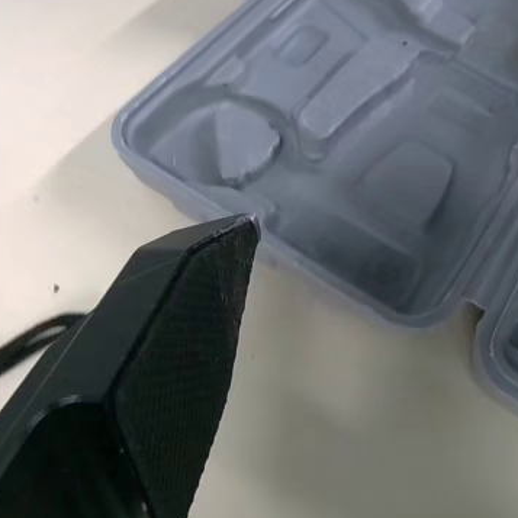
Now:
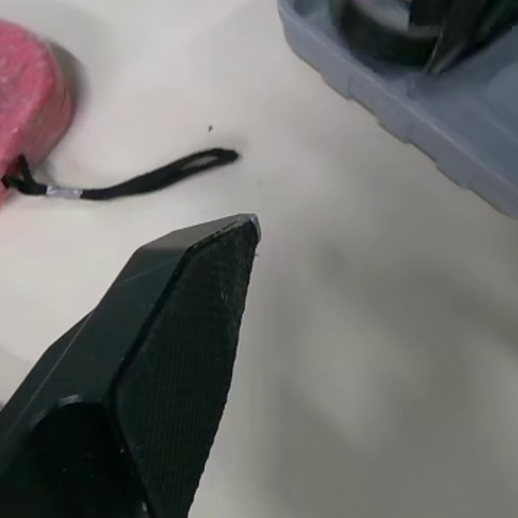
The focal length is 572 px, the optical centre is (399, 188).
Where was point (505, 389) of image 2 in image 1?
out of view
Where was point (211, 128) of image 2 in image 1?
[57, 288]
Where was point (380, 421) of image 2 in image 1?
out of view
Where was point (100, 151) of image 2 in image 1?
out of view
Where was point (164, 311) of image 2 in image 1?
on the gripper
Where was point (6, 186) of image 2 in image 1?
out of view
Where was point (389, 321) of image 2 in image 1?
[268, 484]
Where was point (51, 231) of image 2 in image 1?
out of view
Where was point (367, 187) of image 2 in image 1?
hidden
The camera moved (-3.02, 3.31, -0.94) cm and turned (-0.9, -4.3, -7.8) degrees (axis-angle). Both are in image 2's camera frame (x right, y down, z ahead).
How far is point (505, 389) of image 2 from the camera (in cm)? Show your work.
In image 1: out of view, so can't triangulate
Estimated depth ≈ 15.8 cm
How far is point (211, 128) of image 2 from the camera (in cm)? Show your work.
In image 1: (57, 288)
Lens distortion: too large to triangulate
Estimated depth ≈ 18.0 cm
